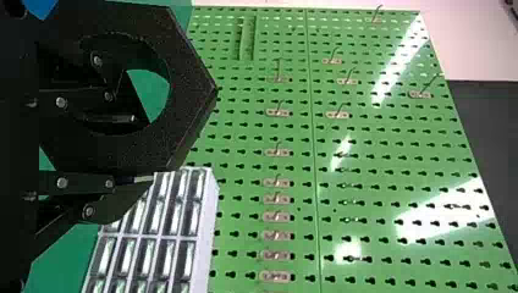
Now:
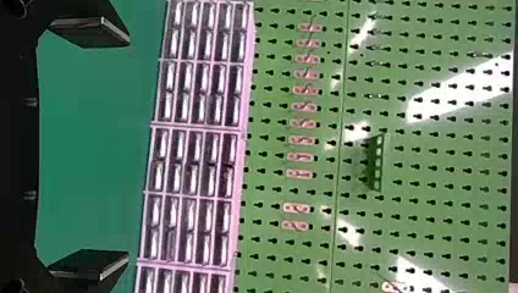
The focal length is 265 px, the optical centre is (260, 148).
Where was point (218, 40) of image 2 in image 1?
[169, 208]
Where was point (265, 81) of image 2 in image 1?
[229, 245]
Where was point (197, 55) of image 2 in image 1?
[142, 230]
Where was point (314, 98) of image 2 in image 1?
[286, 264]
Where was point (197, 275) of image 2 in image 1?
out of view
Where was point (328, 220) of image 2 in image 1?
out of view
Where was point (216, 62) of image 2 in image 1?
[164, 237]
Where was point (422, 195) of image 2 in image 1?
out of view
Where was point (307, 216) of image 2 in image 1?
out of view
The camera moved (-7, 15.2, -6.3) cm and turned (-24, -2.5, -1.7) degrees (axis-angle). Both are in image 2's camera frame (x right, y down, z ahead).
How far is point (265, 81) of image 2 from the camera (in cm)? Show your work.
Match in image 1: (229, 245)
Lens distortion: small
With the camera's turn undone = (229, 245) rotated by (24, 2.5, 1.7) degrees = (241, 129)
Disparity in y = 129 - 81 = 48 px
Pixels from centre = 129 - 148 = -19 px
Depth = (focal length * move down - pixels from centre * move ahead) / disparity = (265 * 15.2 - (-19) * (-6.3)) / 48 = (4028 - 119.7) / 48 = 3908.3 / 48 = 81.4 cm
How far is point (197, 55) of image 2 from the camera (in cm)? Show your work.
Match in image 1: (142, 230)
Lens distortion: small
With the camera's turn undone = (142, 230) rotated by (24, 2.5, 1.7) degrees = (159, 113)
Disparity in y = 113 - 55 = 58 px
Pixels from centre = 113 - 148 = -35 px
Depth = (focal length * move down - pixels from centre * move ahead) / disparity = (265 * 15.2 - (-35) * (-6.3)) / 58 = (4028 - 220.5) / 58 = 3807.5 / 58 = 65.6 cm
